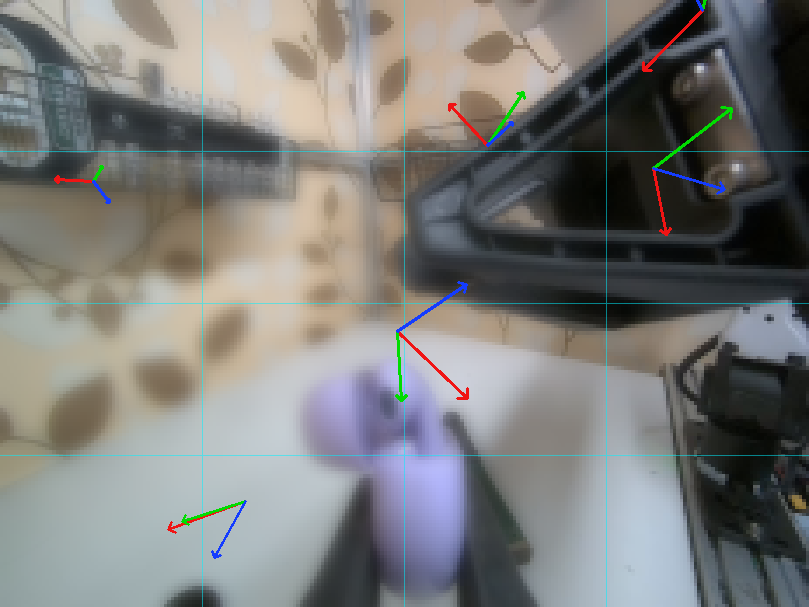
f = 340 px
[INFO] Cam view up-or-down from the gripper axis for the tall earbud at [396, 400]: Up.
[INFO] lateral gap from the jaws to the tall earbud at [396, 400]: Left: 0.4 centimeters.
